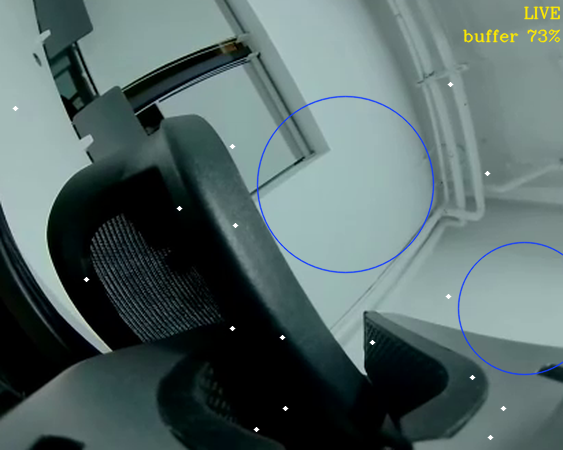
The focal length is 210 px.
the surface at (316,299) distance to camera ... 129.5 cm
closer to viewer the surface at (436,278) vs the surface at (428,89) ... the surface at (428,89)
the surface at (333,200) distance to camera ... 121.4 cm
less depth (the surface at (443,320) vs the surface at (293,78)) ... the surface at (293,78)
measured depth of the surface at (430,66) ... 101.1 cm
